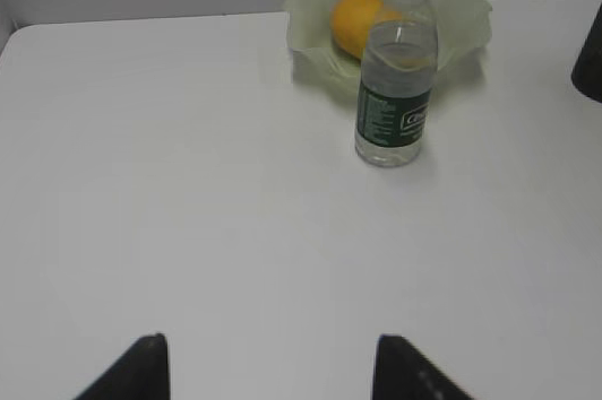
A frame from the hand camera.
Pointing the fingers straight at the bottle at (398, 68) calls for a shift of 10 centimeters to the right and 3 centimeters up.
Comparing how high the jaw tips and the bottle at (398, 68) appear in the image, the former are lower.
